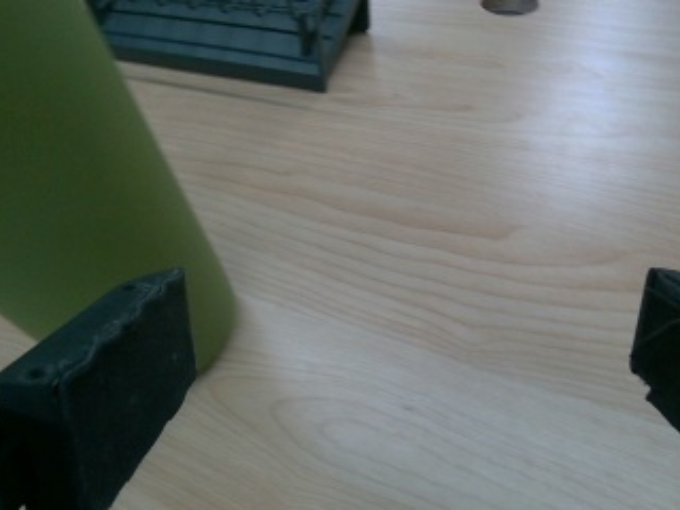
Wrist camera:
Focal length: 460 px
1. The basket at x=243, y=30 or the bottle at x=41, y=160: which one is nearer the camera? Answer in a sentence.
The bottle is nearer the lens.
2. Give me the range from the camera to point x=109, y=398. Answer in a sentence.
I'd say 6.6 cm.
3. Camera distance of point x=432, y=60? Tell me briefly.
Roughly 34.3 cm from the viewpoint.
